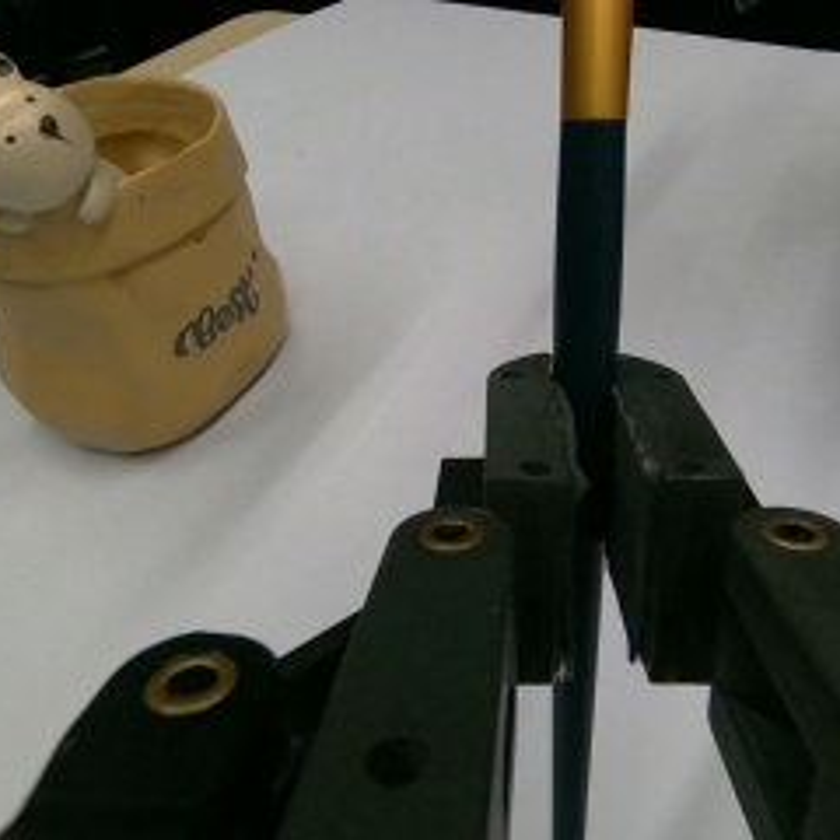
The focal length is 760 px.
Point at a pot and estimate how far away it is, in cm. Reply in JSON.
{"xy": [117, 295], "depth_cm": 18.6}
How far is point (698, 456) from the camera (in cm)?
7.6
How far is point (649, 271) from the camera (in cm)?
28.0
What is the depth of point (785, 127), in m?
0.36
